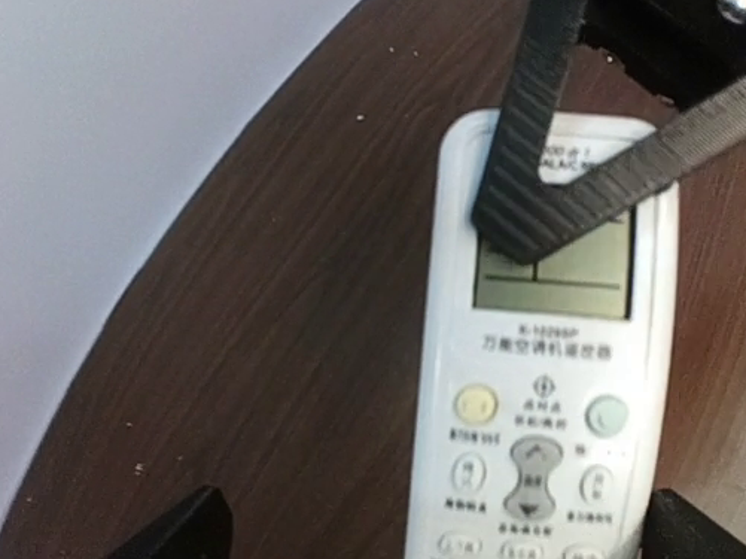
to get centred horizontally in the frame, the remote needs to go left.
The vertical direction in the image that takes the gripper away from the remote is down.
